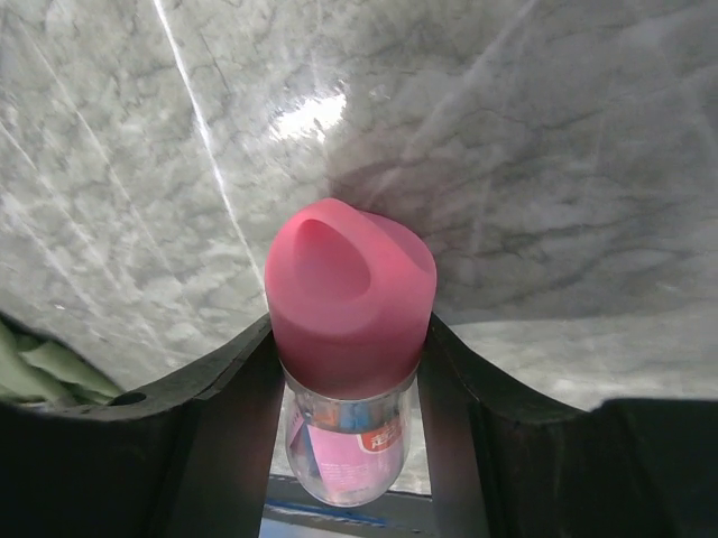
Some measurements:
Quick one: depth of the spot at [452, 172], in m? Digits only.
0.106
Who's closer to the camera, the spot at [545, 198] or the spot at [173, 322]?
spot at [545, 198]
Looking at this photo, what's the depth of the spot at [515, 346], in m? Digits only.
0.148
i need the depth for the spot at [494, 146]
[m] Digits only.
0.099
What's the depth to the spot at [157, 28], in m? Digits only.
0.100
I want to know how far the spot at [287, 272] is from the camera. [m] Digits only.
0.107
